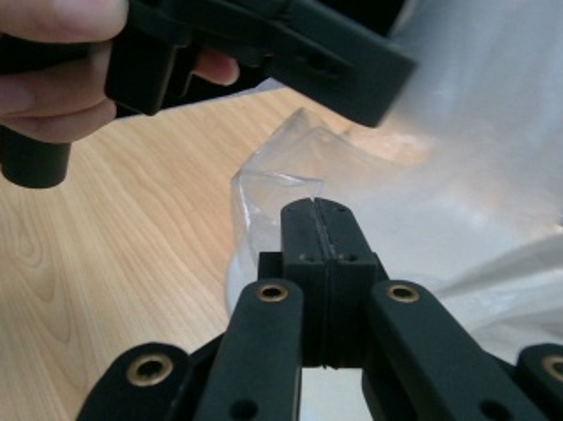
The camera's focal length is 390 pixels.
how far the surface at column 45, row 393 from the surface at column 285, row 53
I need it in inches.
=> approx 9.9 inches
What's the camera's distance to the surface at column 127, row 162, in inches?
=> The depth is 16.1 inches.
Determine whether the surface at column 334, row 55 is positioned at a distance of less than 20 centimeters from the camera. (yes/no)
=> yes
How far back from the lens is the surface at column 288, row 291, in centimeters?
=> About 7.1 centimeters.
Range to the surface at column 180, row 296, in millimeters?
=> Looks like 301 millimeters.
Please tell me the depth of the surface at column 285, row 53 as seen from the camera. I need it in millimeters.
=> 107 millimeters or so.
